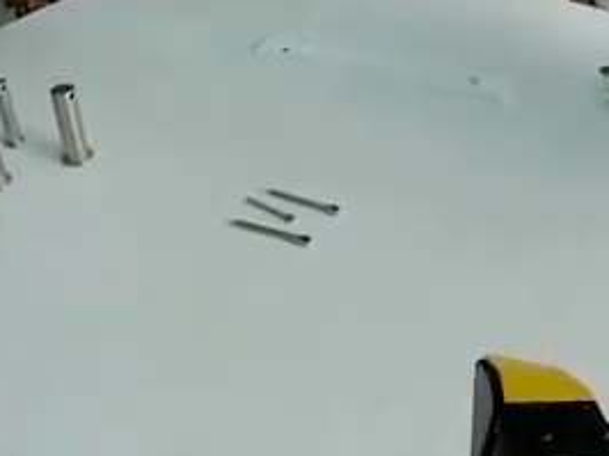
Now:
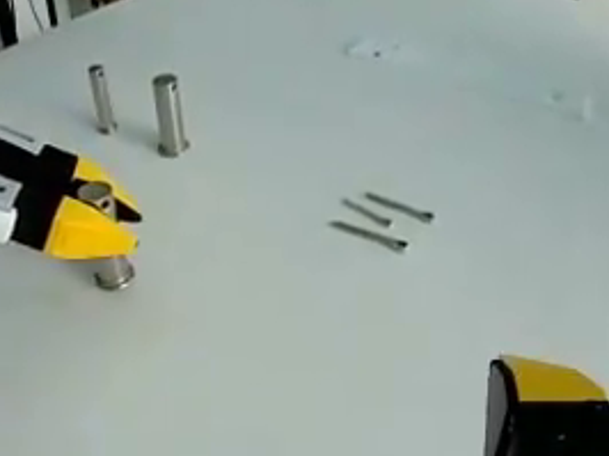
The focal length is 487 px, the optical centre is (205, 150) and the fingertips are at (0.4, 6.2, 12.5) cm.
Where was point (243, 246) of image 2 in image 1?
[145, 251]
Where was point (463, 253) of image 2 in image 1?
[372, 243]
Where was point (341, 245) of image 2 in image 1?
[243, 244]
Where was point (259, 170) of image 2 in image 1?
[162, 174]
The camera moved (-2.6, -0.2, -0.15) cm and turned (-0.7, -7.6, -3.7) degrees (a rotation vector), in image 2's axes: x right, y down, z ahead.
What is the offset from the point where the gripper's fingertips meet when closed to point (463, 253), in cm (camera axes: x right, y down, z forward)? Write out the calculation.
In image 1: (372, 243)
Lens distortion: too large to triangulate
Estimated depth ≈ 27.7 cm
Right of the camera ≈ 16.6 cm
Down from the camera ≈ 6.6 cm
Offset = (right, down, depth) - fingertips = (16.6, 6.6, 27.7) - (0.4, 6.2, 12.5) = (16.2, 0.4, 15.2) cm
Would the fingertips close on that exact spot? no
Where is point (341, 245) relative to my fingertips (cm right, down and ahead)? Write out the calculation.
In image 1: (243, 244)
Lens distortion: too large to triangulate
Estimated depth ≈ 29.7 cm
Right of the camera ≈ 8.6 cm
Down from the camera ≈ 6.0 cm
Offset = (right, down, depth) - fingertips = (8.6, 6.0, 29.7) - (0.4, 6.2, 12.5) = (8.2, -0.2, 17.2) cm
Would the fingertips close on that exact spot? no
